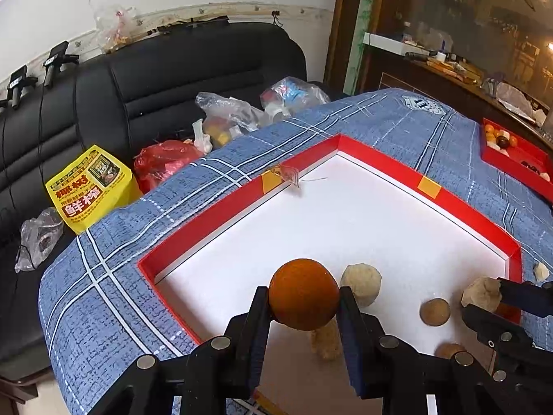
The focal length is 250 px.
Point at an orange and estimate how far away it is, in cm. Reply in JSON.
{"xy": [303, 294], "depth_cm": 9.9}
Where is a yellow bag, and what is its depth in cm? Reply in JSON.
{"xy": [90, 190], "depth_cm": 50.3}
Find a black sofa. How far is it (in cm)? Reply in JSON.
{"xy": [174, 75], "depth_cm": 75.0}
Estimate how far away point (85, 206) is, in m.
0.466
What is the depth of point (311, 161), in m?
0.266
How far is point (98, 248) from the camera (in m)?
0.165
